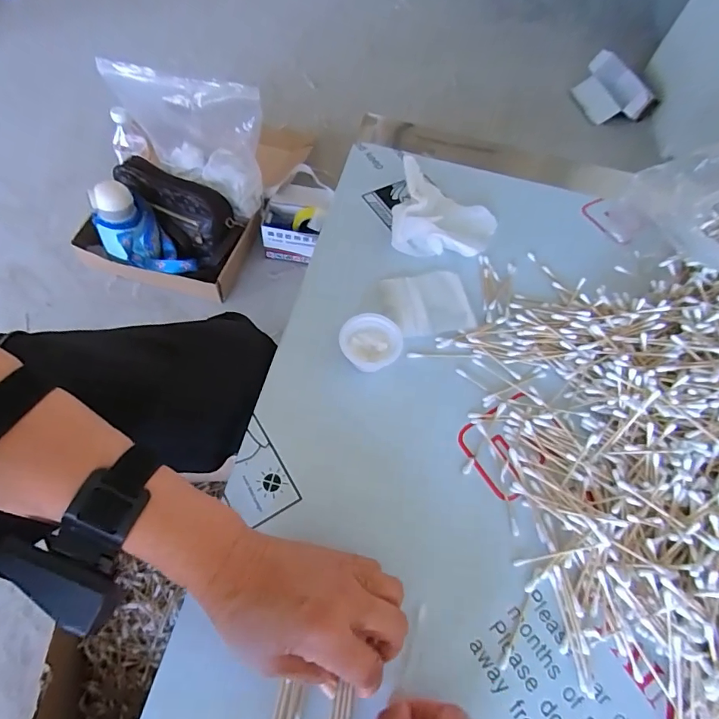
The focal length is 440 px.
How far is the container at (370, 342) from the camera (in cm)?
40.4
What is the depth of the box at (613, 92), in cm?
147.4
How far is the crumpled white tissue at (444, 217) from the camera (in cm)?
49.5
